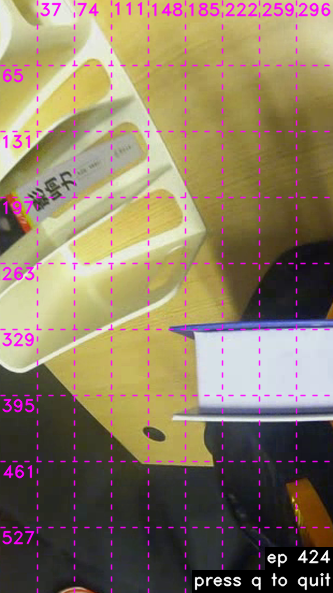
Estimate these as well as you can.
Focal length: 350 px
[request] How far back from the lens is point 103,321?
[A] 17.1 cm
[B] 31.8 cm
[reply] B
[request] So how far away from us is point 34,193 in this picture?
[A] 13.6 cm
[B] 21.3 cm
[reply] B
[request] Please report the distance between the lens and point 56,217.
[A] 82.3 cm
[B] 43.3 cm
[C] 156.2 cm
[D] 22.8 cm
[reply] B
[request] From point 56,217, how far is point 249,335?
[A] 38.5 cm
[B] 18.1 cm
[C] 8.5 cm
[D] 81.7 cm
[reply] A
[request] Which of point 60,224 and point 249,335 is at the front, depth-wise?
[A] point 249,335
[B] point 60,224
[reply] A
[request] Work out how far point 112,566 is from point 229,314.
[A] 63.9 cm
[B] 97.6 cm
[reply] A
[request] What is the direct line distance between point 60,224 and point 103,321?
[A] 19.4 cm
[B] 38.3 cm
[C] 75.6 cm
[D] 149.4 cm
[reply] A
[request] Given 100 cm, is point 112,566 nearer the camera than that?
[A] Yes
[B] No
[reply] A
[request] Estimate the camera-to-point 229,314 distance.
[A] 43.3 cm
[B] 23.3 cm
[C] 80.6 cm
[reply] A
